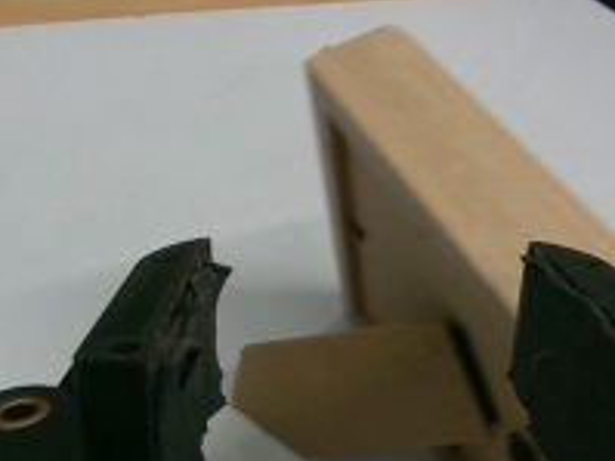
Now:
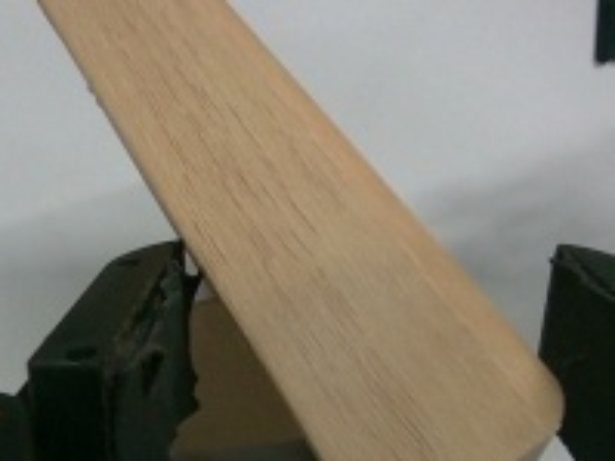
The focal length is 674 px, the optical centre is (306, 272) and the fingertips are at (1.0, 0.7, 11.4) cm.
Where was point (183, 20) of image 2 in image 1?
[443, 102]
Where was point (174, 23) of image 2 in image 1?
[436, 104]
